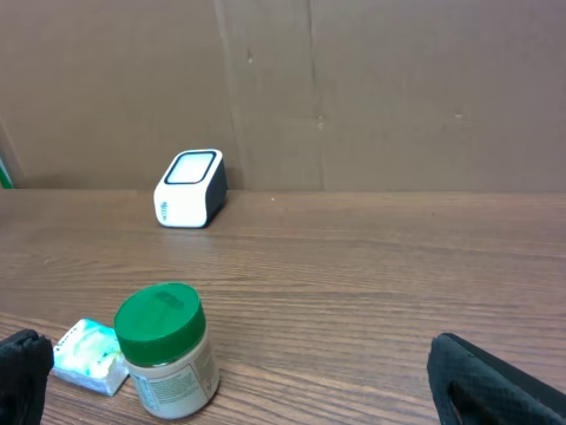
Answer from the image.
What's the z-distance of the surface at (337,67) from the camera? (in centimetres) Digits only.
56.4

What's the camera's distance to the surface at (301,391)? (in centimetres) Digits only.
30.2

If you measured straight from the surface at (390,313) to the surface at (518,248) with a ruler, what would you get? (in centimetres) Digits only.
18.4

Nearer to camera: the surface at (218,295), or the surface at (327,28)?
surface at (218,295)

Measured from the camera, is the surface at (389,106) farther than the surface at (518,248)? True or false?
True.

